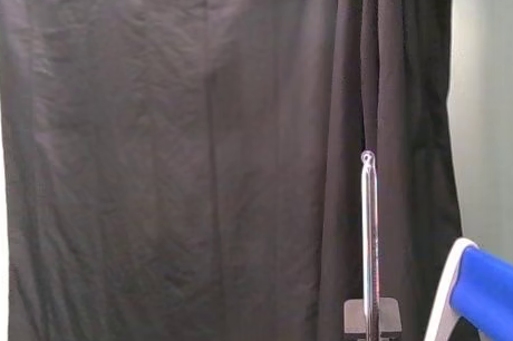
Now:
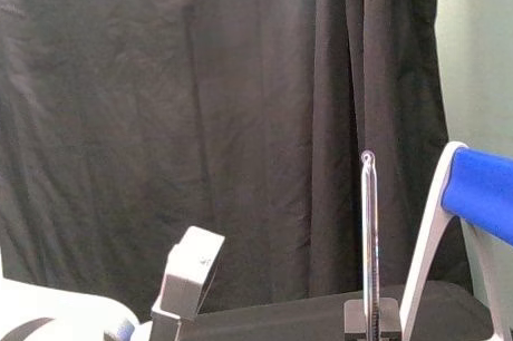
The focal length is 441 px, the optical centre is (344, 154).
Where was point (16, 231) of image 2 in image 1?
[24, 285]
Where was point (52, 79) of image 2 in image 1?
[76, 138]
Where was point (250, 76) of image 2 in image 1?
[265, 142]
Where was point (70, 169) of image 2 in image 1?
[84, 226]
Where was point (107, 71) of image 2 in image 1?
[128, 132]
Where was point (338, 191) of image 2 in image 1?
[347, 262]
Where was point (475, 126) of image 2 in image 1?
[487, 199]
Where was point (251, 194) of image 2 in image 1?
[260, 259]
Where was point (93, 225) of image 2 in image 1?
[101, 283]
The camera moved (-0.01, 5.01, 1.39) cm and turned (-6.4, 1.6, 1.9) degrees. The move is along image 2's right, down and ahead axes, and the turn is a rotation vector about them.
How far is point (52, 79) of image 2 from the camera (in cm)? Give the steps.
Match in image 1: (76, 138)
Lens distortion: small
With the camera's turn undone = (76, 138) rotated by (6.4, -1.6, -1.9) degrees = (55, 97)
Disparity in y = 97 - 79 = 18 px
Pixels from centre = 97 - 154 = -57 px
Depth = (focal length × move down - pixels from centre × move ahead) / disparity = (441 × 5.01 - (-57) × 1.39) / 18 = (2209.41 - (-79.23)) / 18 = 2288.64 / 18 = 127.1 cm
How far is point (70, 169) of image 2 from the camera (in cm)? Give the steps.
Match in image 1: (84, 226)
Lens distortion: small
With the camera's turn undone = (84, 226) rotated by (6.4, -1.6, -1.9) degrees = (72, 186)
Disparity in y = 186 - 169 = 17 px
Pixels from centre = 186 - 154 = 32 px
Depth = (focal length × move down - pixels from centre × move ahead) / disparity = (441 × 5.01 - 32 × 1.39) / 17 = (2209.41 - 44.48) / 17 = 2164.93 / 17 = 127.3 cm
